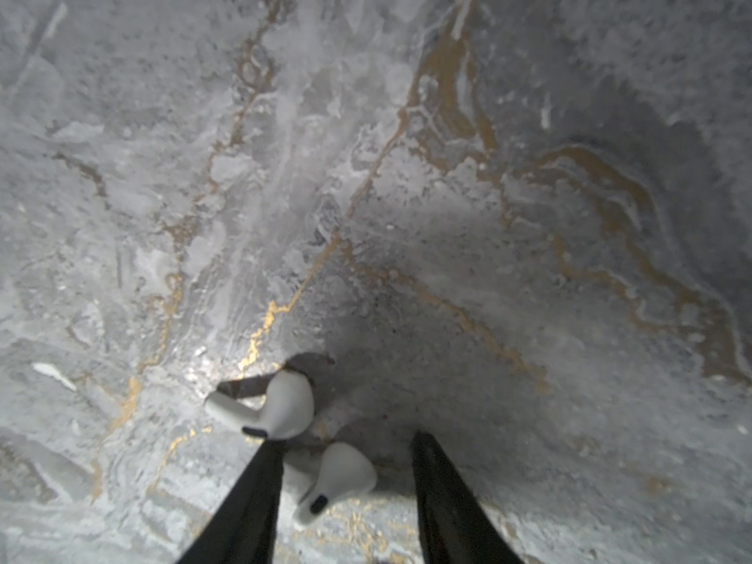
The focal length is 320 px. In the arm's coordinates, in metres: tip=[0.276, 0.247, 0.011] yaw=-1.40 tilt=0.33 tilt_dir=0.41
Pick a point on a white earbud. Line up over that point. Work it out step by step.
White earbud: pixel (284, 418)
Going straight down, the gripper lands at: (344, 453)
Gap right in the picture ≈ -0.016 m
Gap up in the picture ≈ 0.015 m
Picture right, in the arm's axes = (cos(yaw), sin(yaw)) = (cos(-1.40), sin(-1.40)) = (0.170, -0.985)
Picture up, in the arm's axes = (-sin(yaw), cos(yaw)) = (0.985, 0.170)
Move = gap right × picture right + gap up × picture up = -0.016 × (0.170, -0.985) + 0.015 × (0.985, 0.170) = (0.012, 0.018) m
Goal = tip + move = (0.276, 0.247) + (0.012, 0.018) = (0.288, 0.265) m
Distance to move = √(0.012² + 0.018²) = 0.022 m
Lined up before moving (within 0.02 m)? 0.022 ≥ 0.02, so no
